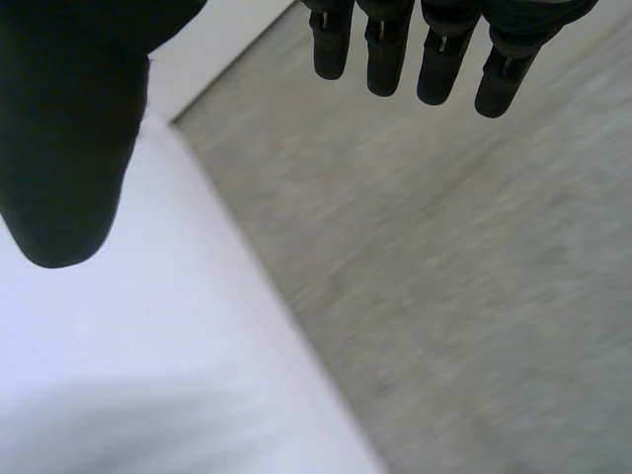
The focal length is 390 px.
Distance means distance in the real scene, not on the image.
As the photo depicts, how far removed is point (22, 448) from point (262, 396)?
26.1 cm

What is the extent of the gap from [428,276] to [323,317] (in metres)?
0.191

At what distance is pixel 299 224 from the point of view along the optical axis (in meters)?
0.748

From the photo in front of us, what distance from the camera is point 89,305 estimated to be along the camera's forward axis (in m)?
0.324

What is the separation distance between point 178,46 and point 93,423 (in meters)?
0.807

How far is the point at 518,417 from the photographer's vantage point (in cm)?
52.6

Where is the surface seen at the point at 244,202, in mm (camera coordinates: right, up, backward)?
(-143, 65, -817)

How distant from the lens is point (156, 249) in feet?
1.577

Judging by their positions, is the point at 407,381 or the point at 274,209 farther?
the point at 274,209

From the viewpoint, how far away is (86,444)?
9.53 inches

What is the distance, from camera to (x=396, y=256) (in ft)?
2.149

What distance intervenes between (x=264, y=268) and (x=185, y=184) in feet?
0.726

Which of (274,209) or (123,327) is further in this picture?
(274,209)

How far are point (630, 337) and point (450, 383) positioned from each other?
23.7 centimetres

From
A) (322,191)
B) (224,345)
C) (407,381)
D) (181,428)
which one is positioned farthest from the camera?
(322,191)

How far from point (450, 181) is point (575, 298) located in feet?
0.822

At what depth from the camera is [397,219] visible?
0.671 meters

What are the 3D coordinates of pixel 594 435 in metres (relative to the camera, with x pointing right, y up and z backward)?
(0.357, -0.256, -0.488)

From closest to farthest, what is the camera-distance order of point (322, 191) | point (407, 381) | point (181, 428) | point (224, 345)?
point (181, 428) → point (224, 345) → point (407, 381) → point (322, 191)

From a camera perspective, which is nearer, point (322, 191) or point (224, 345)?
point (224, 345)

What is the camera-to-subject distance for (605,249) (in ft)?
1.757

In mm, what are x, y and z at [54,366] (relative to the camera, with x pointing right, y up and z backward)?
(-175, -90, -261)

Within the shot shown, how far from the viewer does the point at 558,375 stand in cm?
52.0
